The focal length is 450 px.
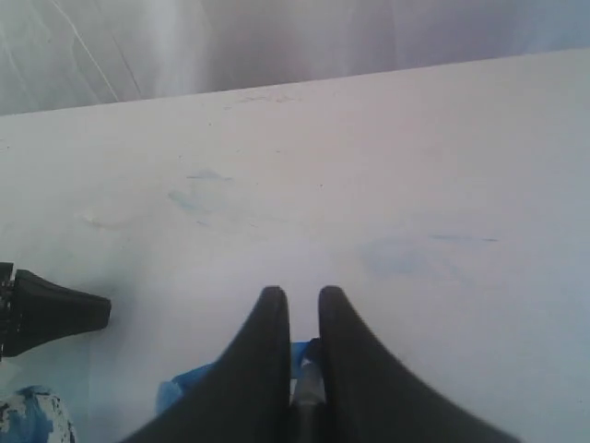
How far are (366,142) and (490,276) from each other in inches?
7.67

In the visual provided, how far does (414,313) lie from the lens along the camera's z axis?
33.7cm

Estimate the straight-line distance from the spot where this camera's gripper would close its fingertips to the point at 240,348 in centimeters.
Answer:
3.5

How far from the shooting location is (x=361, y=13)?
0.604 meters

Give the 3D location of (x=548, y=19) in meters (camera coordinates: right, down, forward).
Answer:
(0.321, -0.230, 0.579)

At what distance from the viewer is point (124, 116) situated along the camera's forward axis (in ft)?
2.075

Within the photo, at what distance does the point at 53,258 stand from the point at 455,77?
0.478m

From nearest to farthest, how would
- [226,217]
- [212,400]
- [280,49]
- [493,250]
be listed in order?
[212,400]
[493,250]
[226,217]
[280,49]

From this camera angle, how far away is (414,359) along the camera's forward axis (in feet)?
1.032

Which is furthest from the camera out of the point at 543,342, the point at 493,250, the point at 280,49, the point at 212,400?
the point at 280,49

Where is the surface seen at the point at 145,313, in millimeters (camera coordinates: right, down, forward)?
(-128, 96, 392)

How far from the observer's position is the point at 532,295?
328 millimetres

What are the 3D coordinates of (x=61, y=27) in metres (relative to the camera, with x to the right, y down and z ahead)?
(-0.350, -0.262, 0.690)

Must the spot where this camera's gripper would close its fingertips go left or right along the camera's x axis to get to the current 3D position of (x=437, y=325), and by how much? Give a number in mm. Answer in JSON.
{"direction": "right", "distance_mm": 101}

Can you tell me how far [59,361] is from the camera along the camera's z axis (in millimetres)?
377

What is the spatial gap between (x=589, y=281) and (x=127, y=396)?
346mm

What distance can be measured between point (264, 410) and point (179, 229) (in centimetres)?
40.2

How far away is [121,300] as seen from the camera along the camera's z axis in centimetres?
40.8

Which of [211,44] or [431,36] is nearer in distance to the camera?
[431,36]

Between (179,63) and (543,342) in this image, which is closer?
(543,342)

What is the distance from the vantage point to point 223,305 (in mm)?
379

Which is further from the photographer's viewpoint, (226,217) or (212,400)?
(226,217)

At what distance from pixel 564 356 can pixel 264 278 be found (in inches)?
8.80

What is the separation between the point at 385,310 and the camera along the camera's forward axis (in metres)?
0.344

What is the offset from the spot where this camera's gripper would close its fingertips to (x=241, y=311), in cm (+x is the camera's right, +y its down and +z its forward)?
(-4.5, 5.6, 25.2)

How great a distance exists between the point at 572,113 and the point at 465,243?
0.193 m

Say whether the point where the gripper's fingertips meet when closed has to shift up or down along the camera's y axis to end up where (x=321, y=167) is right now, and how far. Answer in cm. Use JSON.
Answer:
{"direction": "up", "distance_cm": 6.9}
